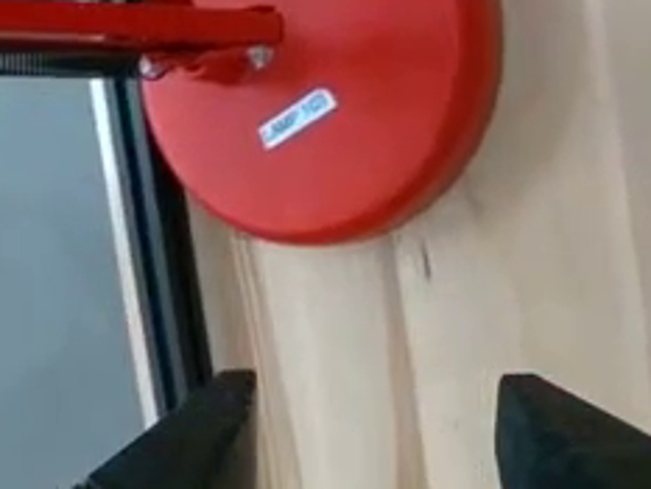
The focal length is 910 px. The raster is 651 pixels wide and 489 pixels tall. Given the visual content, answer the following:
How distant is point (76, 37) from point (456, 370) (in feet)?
0.60

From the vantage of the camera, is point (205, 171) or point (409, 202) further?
point (205, 171)

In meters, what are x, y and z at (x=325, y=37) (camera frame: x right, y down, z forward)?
(0.000, -0.074, 0.327)

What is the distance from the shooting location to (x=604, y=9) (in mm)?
305

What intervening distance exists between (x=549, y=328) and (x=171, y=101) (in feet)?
0.56

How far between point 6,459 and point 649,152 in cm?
166.3

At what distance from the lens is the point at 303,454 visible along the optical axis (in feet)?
1.25

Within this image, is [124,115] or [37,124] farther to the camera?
[37,124]

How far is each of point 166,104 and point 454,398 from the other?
0.532 ft

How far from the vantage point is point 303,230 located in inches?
13.40

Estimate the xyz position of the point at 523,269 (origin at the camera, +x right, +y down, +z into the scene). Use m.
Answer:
(0.071, 0.009, 0.327)

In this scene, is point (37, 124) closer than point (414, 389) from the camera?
No

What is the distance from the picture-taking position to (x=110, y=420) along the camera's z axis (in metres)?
1.59

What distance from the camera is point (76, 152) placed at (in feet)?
5.12

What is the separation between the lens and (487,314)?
1.100 ft

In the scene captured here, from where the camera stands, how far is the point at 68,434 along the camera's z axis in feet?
5.38

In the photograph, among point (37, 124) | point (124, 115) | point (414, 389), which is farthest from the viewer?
point (37, 124)

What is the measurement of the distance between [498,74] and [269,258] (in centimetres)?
12.2

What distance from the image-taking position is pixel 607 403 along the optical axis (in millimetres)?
317

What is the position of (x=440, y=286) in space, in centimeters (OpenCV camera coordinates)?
(4.3, 1.6, 34.4)

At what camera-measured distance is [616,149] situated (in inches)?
12.10

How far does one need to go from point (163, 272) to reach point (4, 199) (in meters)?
1.37

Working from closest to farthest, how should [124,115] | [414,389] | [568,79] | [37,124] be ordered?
[568,79]
[414,389]
[124,115]
[37,124]
